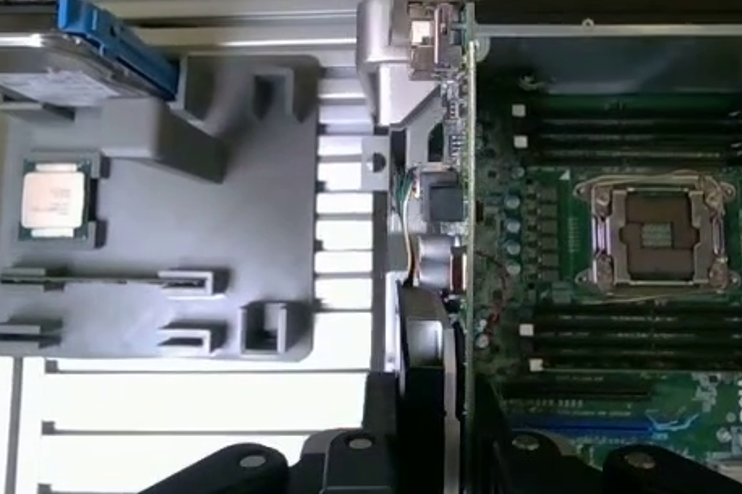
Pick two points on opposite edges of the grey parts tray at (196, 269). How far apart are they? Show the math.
True size ≈ 21.5 cm
Edge pixels: (1, 203), (312, 210)
Size in the image = √((312 − 1)² + (210 − 203)²) = 311 px
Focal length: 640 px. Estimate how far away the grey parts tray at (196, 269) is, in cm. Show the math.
Distance = focal length × true size ÷ size in the image = 640 × 21.5 ÷ 311 = 44.2 cm
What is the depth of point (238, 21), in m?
0.461
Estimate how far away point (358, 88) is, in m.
0.444
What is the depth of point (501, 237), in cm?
40.7
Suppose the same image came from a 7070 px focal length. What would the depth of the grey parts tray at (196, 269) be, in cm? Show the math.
Distance = focal length × true size ÷ size in the image = 7070 × 21.5 ÷ 311 = 488.8 cm
